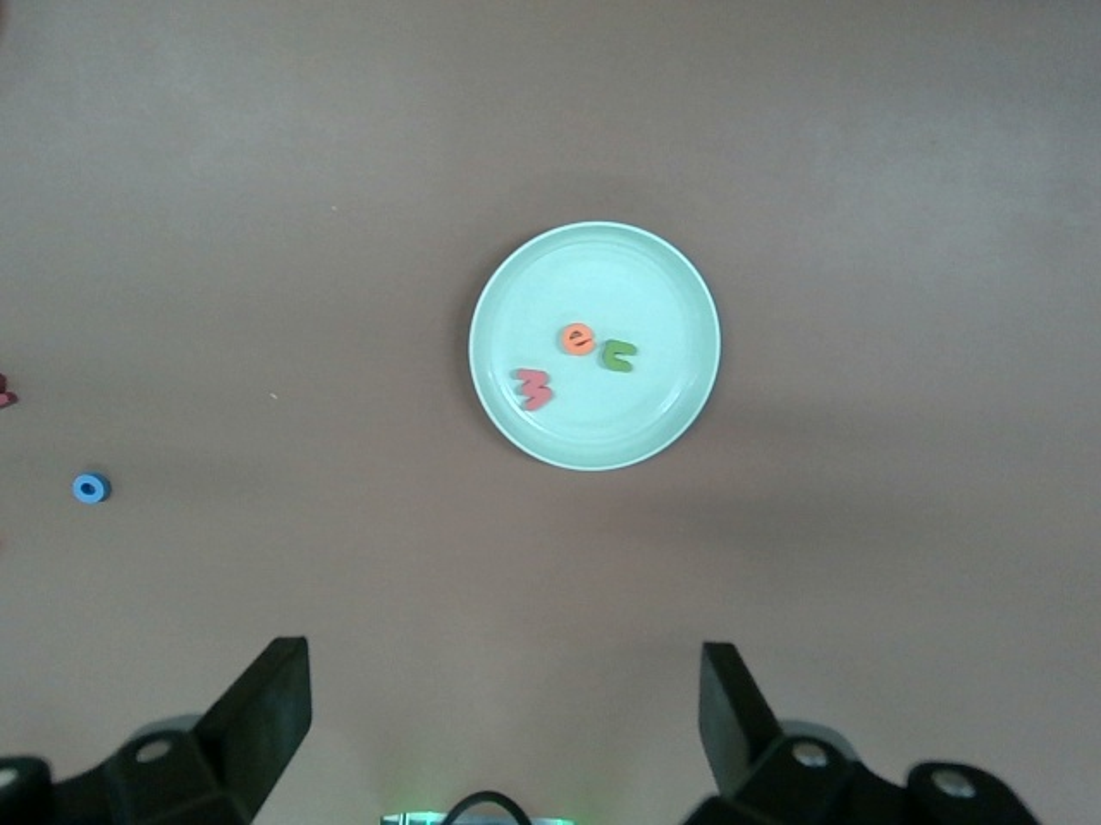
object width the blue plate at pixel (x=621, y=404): 0.198 meters
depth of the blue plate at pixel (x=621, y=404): 0.558 meters
